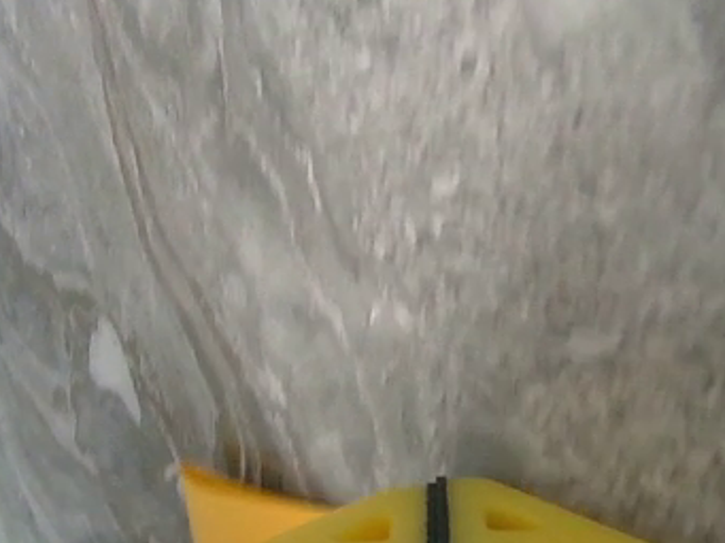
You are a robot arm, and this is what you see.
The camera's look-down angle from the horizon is 38°.
